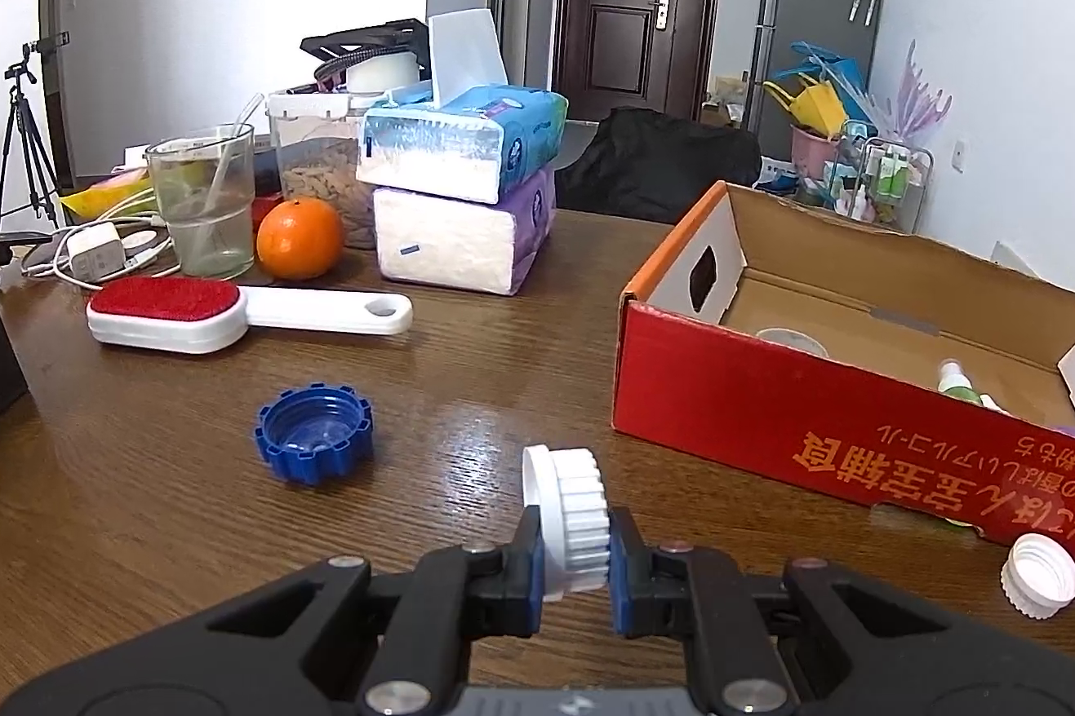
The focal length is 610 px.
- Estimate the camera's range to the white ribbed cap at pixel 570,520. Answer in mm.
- The depth is 130 mm.
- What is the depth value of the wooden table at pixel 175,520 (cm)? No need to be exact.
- Close to 22 cm.
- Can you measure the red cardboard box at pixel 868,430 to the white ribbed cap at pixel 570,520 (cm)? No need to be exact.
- About 16 cm, straight-line.
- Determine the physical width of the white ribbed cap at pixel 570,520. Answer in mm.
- I'd say 15 mm.
